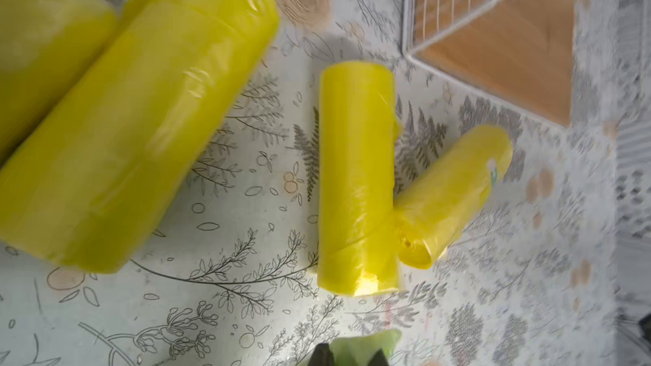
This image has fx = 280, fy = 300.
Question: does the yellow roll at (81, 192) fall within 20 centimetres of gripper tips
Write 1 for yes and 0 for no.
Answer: 1

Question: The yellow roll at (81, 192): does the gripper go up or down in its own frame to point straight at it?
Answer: up

